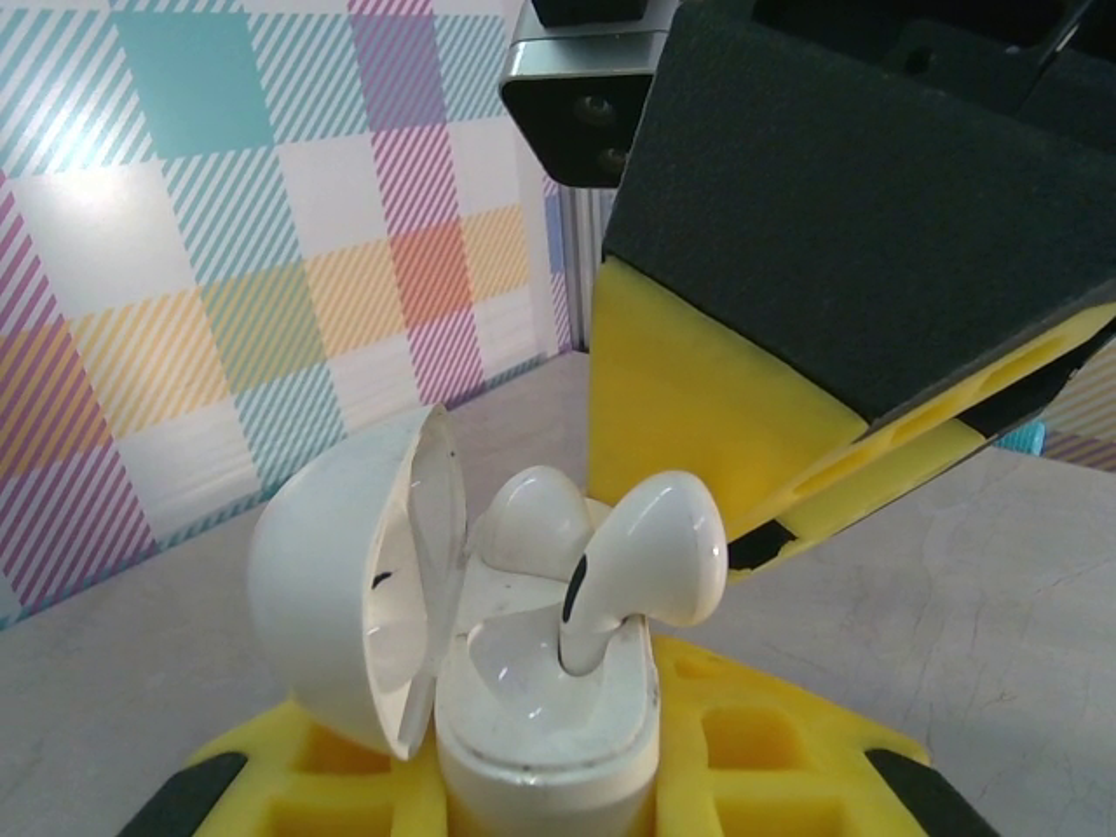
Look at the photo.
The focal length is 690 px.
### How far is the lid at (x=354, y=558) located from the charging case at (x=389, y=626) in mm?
10

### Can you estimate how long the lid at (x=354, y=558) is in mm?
32

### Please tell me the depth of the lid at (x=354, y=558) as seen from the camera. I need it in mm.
54

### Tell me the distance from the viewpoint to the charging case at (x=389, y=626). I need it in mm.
62

